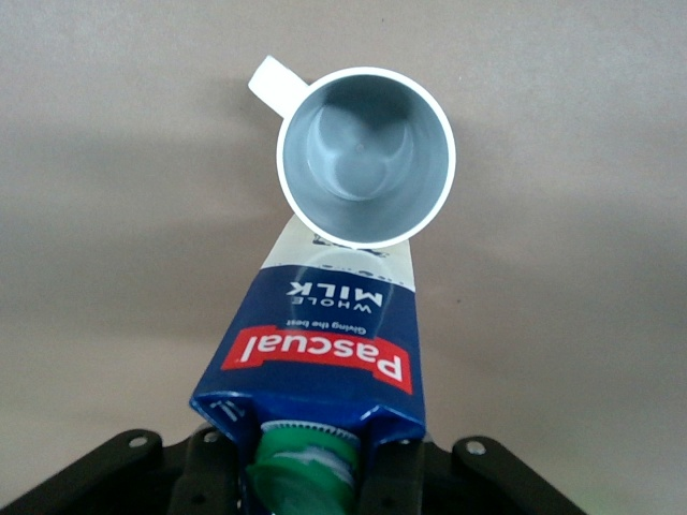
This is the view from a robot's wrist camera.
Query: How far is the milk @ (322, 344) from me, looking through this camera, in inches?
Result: ~4.7 inches
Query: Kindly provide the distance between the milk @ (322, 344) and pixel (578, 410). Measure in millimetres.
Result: ~332 millimetres
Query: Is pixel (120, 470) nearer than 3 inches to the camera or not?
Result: no
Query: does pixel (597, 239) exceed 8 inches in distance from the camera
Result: yes
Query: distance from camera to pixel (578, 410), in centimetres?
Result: ~35.7 centimetres
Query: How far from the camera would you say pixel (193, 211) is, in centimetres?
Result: ~29.7 centimetres
